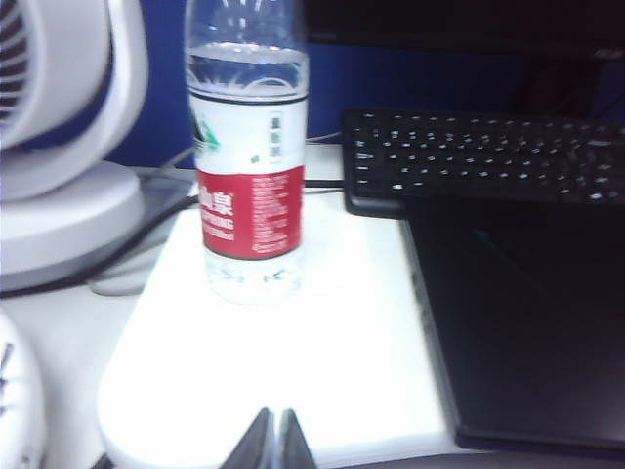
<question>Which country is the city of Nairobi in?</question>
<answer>Nairobi is in Kenya.</answer>
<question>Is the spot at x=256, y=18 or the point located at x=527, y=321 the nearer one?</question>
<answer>The spot at x=256, y=18.</answer>
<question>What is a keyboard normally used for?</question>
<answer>It is used for typing text and commands into a computer.</answer>
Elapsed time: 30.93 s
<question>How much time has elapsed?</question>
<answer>30.93 s</answer>
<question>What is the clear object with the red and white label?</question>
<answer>It is a plastic water bottle.</answer>
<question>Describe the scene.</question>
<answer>A clear plastic bottle with a red and white label stands on a white surface. A black keyboard and a flat black object are on the right, and part of a rounded white device is on the left. The background is dark blue, and dark gripper tips show at the bottom edge.</answer>
